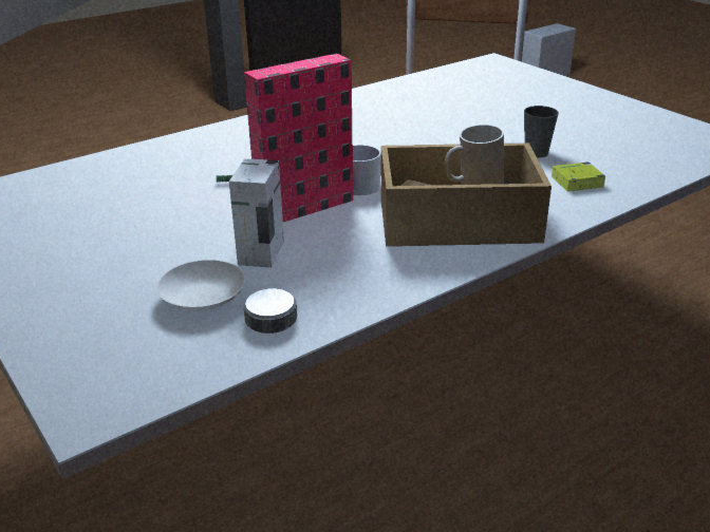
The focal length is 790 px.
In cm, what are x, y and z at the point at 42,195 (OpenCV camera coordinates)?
(-66.4, -15.0, 169.0)

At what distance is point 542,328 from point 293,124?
1153 mm

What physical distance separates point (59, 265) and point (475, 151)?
2.605 ft

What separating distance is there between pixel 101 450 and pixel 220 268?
0.424 meters

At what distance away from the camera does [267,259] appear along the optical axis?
1421 mm

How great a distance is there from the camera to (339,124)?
1547 mm

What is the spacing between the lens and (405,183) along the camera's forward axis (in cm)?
159.5

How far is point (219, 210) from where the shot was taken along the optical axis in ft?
5.325

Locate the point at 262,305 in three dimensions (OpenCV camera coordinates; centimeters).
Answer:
(-14.8, 6.3, 126.6)

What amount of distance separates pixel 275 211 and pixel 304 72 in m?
0.264

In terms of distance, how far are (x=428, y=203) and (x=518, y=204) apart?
165 millimetres

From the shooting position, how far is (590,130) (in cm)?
196.9

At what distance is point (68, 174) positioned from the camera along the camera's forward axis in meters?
1.780

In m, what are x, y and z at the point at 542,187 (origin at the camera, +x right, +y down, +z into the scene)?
(0.340, -0.143, 1.432)

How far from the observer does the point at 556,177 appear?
171.9cm

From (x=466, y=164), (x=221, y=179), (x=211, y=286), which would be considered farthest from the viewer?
(x=221, y=179)

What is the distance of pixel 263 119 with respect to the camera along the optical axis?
4.749ft

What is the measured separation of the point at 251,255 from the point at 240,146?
1.844 feet

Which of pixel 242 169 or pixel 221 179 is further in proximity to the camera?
pixel 221 179

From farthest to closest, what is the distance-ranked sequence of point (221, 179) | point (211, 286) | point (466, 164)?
point (221, 179) → point (466, 164) → point (211, 286)

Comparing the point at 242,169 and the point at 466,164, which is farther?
the point at 466,164

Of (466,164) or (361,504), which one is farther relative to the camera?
(361,504)

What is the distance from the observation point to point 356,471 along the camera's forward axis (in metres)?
1.846
